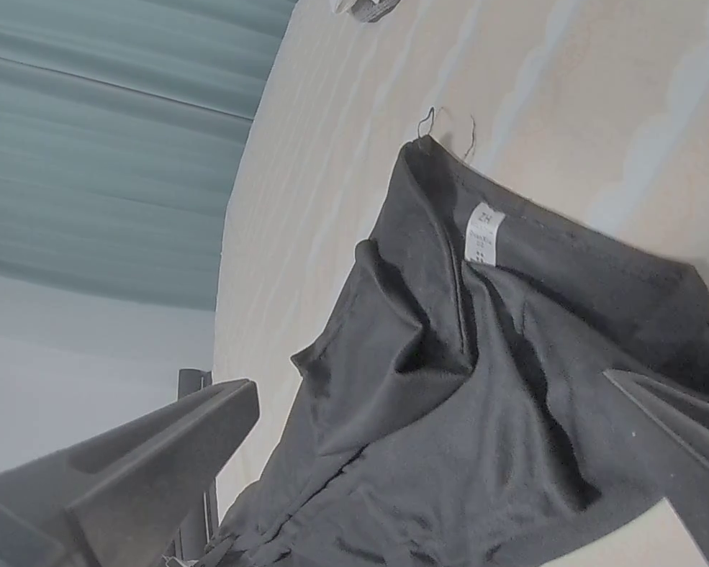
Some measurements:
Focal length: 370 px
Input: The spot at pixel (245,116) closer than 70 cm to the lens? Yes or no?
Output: no
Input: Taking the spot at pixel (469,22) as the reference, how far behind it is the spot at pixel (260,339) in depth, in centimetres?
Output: 44 cm
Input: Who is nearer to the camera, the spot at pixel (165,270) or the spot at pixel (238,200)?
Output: the spot at pixel (238,200)
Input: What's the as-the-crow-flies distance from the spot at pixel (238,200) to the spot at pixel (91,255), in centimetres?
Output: 159 cm
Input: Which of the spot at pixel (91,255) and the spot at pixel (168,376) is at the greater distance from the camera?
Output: the spot at pixel (168,376)
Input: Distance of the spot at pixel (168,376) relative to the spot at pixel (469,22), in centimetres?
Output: 286 cm
